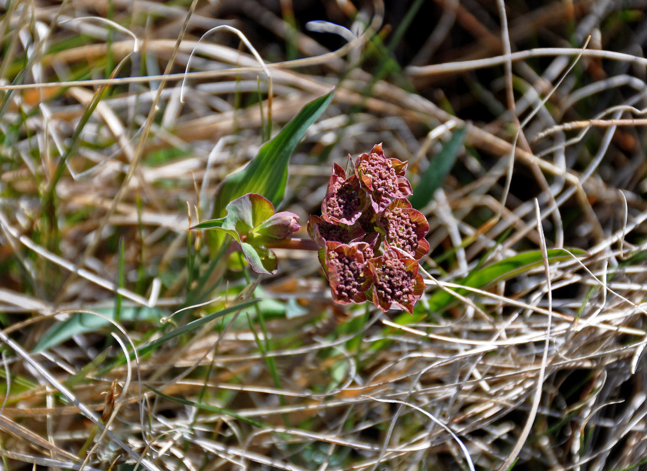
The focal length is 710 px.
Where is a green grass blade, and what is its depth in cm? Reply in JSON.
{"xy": [94, 324], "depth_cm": 21.4}
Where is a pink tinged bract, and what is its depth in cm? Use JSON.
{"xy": [257, 228], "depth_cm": 18.6}
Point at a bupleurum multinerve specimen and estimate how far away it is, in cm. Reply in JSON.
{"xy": [371, 234], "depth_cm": 18.3}
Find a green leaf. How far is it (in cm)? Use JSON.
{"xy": [267, 166], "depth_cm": 19.9}
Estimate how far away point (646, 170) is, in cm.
26.4
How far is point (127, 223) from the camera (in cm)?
24.9
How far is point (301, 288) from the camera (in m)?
0.25
